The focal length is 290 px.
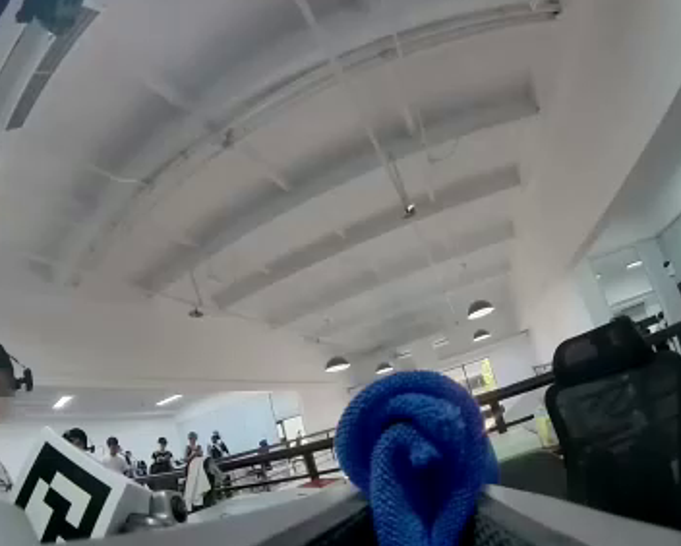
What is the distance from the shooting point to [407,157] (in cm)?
321.4

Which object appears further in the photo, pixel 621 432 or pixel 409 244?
pixel 409 244

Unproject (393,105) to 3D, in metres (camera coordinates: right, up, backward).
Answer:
(0.446, 1.665, -2.800)

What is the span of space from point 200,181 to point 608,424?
374.3 centimetres

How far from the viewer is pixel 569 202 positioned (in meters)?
2.584

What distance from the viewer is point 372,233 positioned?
4489 mm

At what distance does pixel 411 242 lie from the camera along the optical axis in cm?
489.5

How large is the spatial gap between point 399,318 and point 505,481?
523.3cm

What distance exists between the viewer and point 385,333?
5953 mm

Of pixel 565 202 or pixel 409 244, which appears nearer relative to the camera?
pixel 565 202

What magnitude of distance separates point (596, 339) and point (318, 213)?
12.065 ft

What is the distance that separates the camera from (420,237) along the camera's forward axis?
4743mm

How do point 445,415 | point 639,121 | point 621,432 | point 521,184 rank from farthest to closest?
1. point 521,184
2. point 639,121
3. point 621,432
4. point 445,415

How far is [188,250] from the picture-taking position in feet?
13.218

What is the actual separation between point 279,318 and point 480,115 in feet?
16.419

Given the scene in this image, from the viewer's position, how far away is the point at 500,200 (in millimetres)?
4210

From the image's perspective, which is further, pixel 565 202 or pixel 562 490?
pixel 565 202

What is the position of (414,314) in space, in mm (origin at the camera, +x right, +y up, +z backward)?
(1502, -828, -5818)

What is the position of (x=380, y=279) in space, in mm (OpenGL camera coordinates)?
(724, -115, -5465)

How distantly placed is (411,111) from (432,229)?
7.198 ft

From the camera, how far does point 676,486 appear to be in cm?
32.1

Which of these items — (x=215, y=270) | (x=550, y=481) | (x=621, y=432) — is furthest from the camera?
(x=215, y=270)

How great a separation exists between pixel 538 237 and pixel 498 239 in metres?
1.068
